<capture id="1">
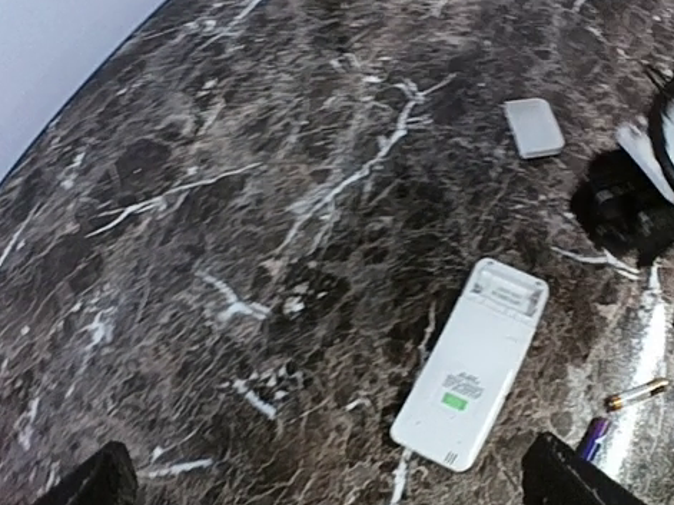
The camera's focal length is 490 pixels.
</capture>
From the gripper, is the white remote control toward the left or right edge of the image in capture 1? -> Right.
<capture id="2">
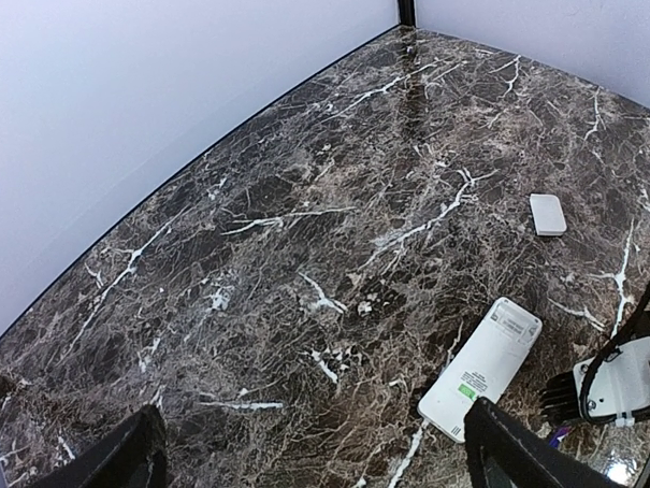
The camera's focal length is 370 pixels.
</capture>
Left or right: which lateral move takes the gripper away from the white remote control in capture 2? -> Left.
